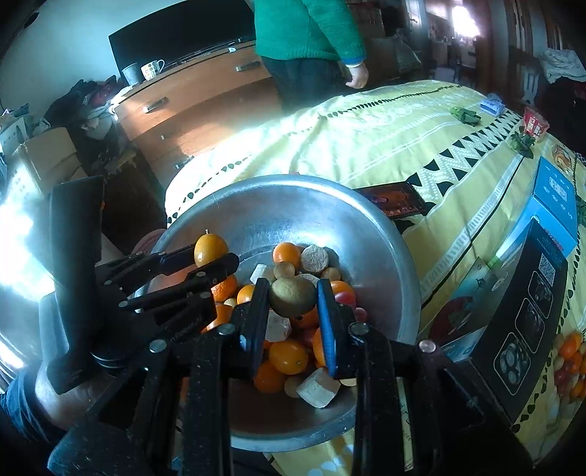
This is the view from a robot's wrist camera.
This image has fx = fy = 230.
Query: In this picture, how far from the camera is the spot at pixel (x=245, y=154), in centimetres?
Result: Approximately 49.2 cm.
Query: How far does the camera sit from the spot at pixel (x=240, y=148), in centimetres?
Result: 51.8 cm or so.
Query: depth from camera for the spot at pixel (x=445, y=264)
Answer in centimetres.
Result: It's about 24.7 cm away.
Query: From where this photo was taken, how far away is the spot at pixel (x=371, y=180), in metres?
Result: Somewhere near 0.380 m.
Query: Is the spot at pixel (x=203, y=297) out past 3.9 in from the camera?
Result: yes
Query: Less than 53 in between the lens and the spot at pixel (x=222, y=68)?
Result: yes
